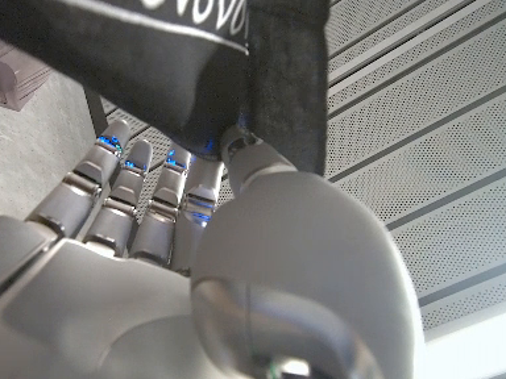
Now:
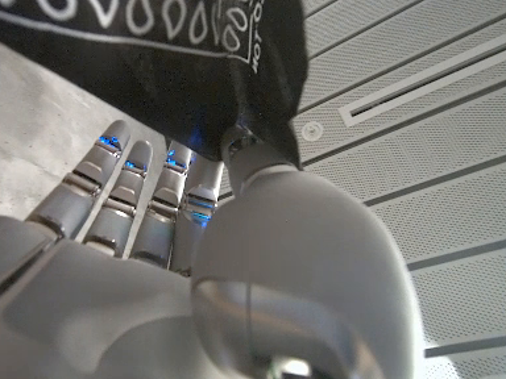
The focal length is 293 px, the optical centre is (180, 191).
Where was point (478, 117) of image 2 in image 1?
[372, 113]
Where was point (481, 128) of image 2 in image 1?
[375, 122]
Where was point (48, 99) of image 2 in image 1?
out of view
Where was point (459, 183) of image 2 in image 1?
[364, 172]
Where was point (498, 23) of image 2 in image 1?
[377, 32]
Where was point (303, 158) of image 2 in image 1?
hidden
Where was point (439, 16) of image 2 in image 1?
[332, 28]
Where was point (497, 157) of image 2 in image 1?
[390, 146]
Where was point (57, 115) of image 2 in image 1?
out of view
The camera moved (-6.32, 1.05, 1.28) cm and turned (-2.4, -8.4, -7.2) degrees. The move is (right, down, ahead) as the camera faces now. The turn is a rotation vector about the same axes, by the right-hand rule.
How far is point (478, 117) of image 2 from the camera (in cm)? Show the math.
Match in image 1: (372, 113)
Lens distortion: small, but non-square pixels can throw off triangulation
Depth by eye: about 85.5 cm
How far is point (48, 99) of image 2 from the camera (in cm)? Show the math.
Match in image 1: out of view, so can't triangulate
Depth by eye: about 75.0 cm
